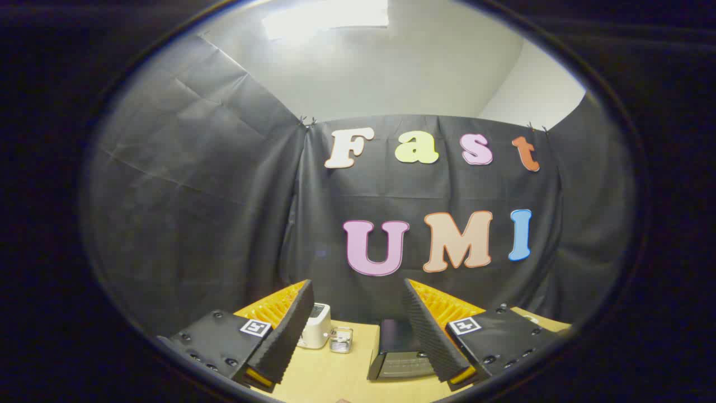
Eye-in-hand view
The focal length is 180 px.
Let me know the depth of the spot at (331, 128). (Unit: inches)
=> 42.6 inches
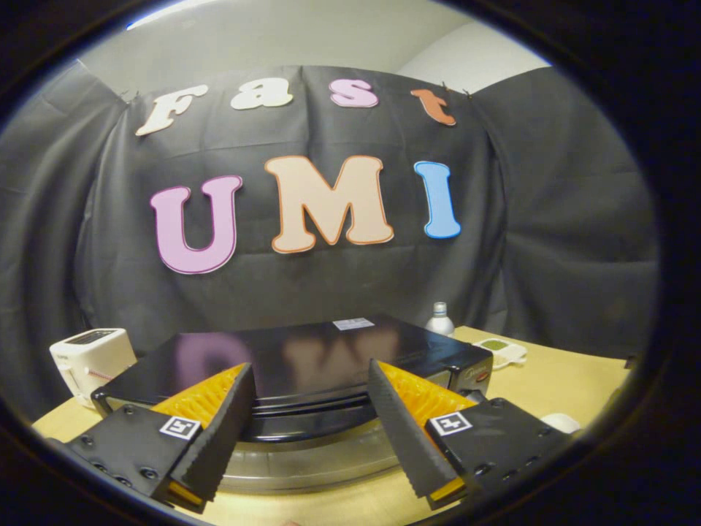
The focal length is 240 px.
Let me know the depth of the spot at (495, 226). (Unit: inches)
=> 32.6 inches
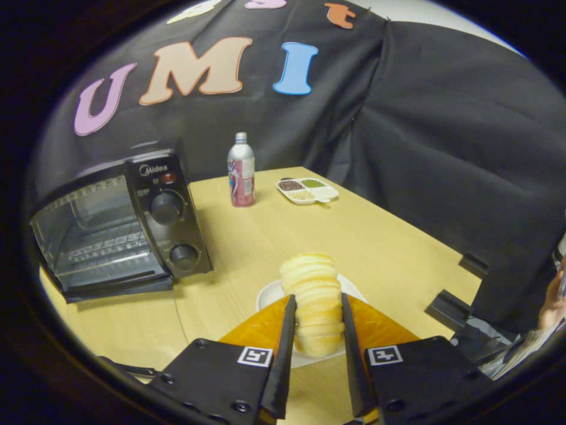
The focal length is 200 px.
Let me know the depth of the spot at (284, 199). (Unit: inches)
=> 20.6 inches
